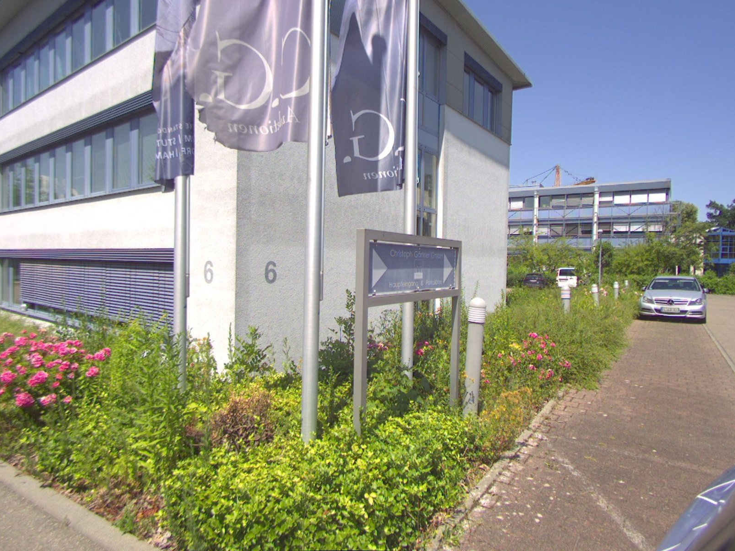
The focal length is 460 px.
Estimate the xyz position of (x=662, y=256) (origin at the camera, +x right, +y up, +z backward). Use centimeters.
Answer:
(2314, 141, -3704)

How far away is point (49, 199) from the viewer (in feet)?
42.9

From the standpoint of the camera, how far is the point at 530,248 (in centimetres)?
4432

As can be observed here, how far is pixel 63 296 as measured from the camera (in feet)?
40.8

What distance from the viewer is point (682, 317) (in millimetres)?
15844

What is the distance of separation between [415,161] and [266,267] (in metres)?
4.55

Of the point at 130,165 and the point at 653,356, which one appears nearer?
the point at 653,356

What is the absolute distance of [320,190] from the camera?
3.13 m

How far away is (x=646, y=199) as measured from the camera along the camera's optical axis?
153 feet

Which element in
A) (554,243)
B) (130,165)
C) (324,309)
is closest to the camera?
(324,309)

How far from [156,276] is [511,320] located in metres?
7.14

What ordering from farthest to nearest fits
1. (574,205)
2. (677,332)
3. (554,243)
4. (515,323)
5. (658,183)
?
(574,205)
(658,183)
(554,243)
(677,332)
(515,323)

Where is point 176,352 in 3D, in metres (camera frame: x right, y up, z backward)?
(-3.79, -1.48, -8.88)

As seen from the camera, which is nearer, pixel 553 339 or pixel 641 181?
pixel 553 339

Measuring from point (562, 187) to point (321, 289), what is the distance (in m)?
52.7

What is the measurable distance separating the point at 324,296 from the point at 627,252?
137 feet

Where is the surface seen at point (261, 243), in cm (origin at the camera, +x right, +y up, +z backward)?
(-192, 55, -814)

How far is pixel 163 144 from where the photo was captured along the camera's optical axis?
393 centimetres

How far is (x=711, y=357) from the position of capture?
8.10 m

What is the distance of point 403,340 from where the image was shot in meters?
7.16

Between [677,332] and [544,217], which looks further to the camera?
[544,217]

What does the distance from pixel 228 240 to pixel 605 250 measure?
34.4 meters

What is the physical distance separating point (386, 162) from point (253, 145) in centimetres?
157
